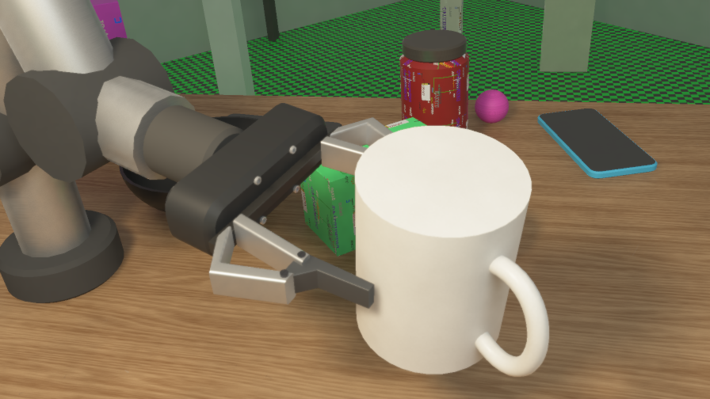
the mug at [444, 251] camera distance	29 centimeters.
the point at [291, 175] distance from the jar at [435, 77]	31 centimeters.
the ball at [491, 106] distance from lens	76 centimeters.
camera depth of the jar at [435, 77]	66 centimeters.
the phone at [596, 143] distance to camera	71 centimeters.
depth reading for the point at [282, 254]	34 centimeters.
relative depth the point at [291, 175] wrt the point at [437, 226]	10 centimeters.
